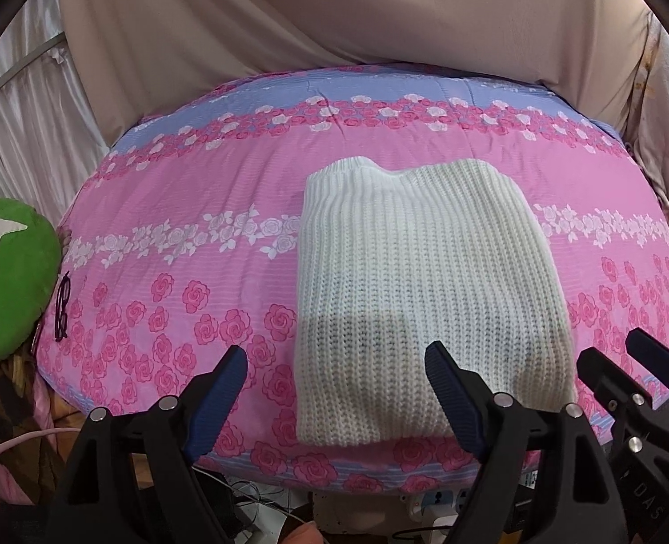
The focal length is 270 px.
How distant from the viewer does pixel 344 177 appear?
26.0cm

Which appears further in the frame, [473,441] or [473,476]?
[473,476]

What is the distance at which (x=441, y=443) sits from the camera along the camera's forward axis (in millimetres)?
171

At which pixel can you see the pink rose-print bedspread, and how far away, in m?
[179,213], 0.337 m

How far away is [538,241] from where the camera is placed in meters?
0.171

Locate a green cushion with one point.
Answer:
(11,275)

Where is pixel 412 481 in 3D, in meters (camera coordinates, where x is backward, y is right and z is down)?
(-0.164, 0.063, 0.167)

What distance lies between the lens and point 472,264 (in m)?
0.180

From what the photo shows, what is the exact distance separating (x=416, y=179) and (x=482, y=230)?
0.284 ft

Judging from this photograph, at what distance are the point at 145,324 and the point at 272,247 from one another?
0.582 feet

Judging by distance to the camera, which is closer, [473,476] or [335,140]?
[473,476]

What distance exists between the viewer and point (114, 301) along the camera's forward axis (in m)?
0.277

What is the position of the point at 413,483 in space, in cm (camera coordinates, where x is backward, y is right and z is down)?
(-16.3, 6.3, 16.8)

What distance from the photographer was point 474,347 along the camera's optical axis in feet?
0.511

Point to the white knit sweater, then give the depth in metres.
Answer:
(424, 294), 0.175 metres

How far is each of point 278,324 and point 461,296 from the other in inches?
6.26

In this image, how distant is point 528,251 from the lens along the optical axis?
0.561 feet

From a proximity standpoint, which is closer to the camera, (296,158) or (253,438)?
(253,438)

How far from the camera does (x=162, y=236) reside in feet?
1.047

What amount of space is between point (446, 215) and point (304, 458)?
0.228m
